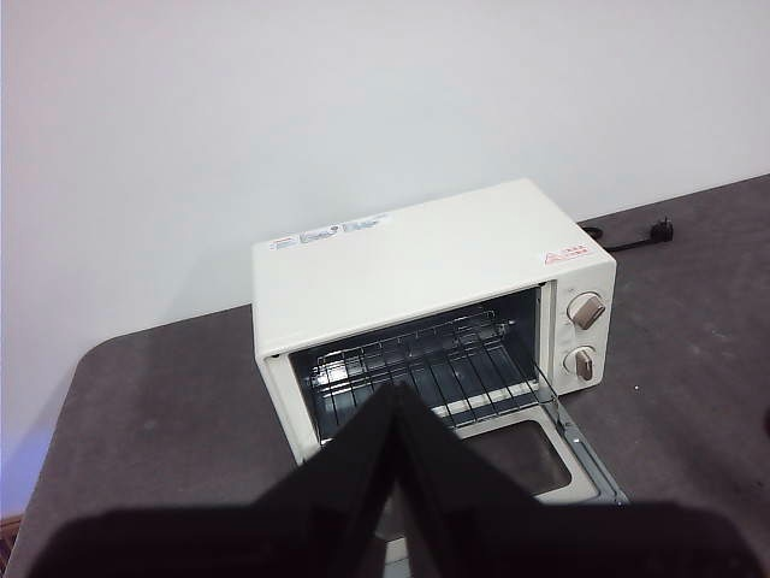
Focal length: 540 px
> teleop check: sideways distance from claw to the cream oven located at (433, 307)?
3.6 cm to the right
> please estimate depth for the cream oven located at (433, 307)
51.7 cm
